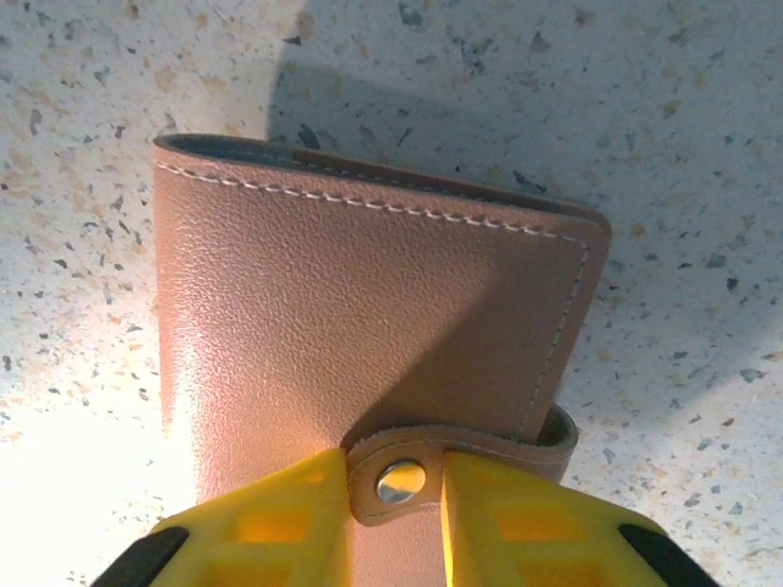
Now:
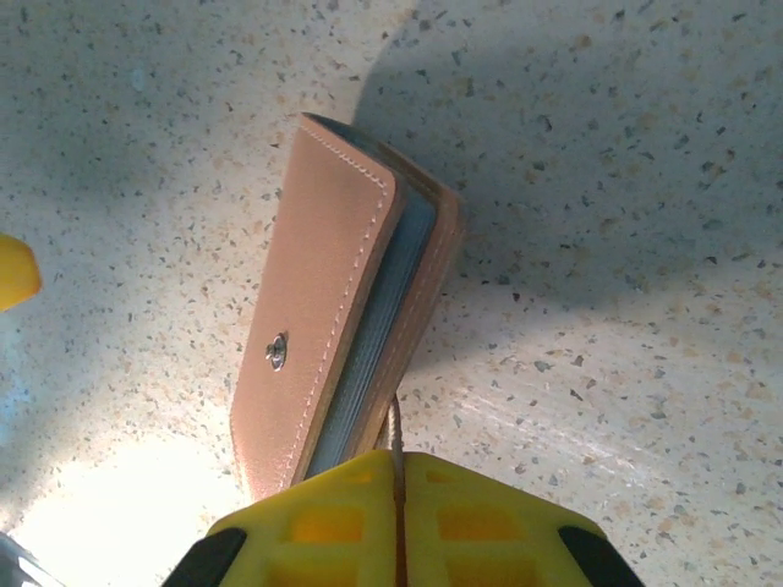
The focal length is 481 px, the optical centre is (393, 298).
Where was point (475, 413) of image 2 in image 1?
[637, 444]
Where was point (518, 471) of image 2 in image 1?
[688, 504]
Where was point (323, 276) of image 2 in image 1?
moved
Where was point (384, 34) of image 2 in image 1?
out of view
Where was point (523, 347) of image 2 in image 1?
[727, 353]
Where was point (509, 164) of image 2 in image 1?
[765, 70]
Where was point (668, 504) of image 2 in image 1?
out of view
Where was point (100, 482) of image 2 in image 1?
out of view
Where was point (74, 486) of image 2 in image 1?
out of view
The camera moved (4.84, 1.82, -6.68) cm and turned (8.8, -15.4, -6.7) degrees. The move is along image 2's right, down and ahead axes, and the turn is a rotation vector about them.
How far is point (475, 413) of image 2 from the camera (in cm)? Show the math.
In image 1: (637, 444)
Lens distortion: small
Without the rotation = (637, 444) rotated by (-8.8, 15.4, 6.7) degrees = (828, 617)
Disparity in x = 828 - 475 = 353 px
Pixels from centre = 828 - 393 = 435 px
Depth = (focal length * move right - pixels from centre * move ahead) / disparity = (481 * 4.84 - 435 * (-6.68)) / 353 = (2328.04 - (-2905.8)) / 353 = 5233.84 / 353 = 14.8 cm
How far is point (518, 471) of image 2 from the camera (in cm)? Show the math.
In image 1: (688, 504)
Lens distortion: small
Without the rotation = (688, 504) rotated by (-8.8, 15.4, 6.7) degrees = (912, 724)
Disparity in x = 912 - 518 = 394 px
Pixels from centre = 912 - 393 = 519 px
Depth = (focal length * move right - pixels from centre * move ahead) / disparity = (481 * 4.84 - 519 * (-6.68)) / 394 = (2328.04 - (-3466.92)) / 394 = 5794.96 / 394 = 14.7 cm
